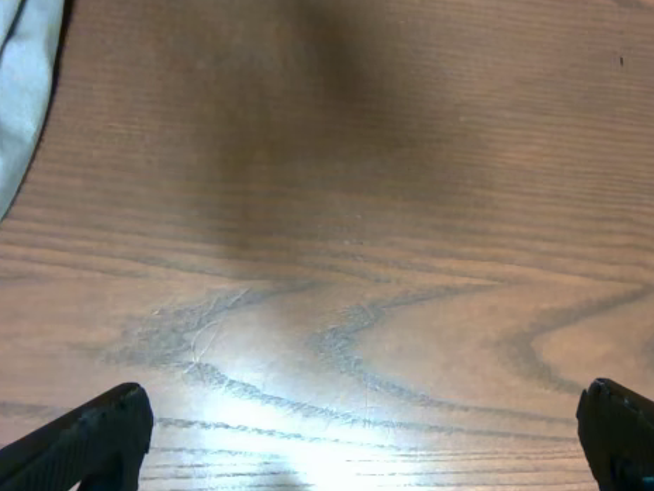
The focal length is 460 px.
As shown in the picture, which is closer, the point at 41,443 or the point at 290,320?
the point at 41,443

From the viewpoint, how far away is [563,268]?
26.7cm

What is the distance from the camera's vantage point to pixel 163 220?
0.25m

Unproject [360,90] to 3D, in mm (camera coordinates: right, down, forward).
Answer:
(20, -89, 262)

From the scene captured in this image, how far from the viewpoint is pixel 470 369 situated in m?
0.26

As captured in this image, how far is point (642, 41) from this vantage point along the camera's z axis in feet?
0.90

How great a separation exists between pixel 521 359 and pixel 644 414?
205 mm

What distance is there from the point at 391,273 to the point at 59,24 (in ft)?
0.71

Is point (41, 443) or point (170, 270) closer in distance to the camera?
point (41, 443)

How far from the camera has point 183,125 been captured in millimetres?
254

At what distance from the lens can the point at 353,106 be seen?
0.857 feet

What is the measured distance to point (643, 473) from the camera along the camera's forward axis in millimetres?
76

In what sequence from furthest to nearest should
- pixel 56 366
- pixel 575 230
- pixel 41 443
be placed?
pixel 575 230 > pixel 56 366 > pixel 41 443

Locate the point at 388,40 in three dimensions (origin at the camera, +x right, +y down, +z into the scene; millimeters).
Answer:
(37, -120, 264)

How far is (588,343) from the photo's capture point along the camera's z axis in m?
0.27

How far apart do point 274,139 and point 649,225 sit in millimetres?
238

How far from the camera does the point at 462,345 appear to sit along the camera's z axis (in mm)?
261

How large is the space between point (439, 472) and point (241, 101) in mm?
238

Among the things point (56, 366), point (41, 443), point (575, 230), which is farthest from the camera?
point (575, 230)

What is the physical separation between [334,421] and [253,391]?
0.05m

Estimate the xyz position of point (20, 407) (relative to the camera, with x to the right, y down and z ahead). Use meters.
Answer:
(-0.155, 0.082, 0.245)

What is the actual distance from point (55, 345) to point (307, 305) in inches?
5.13
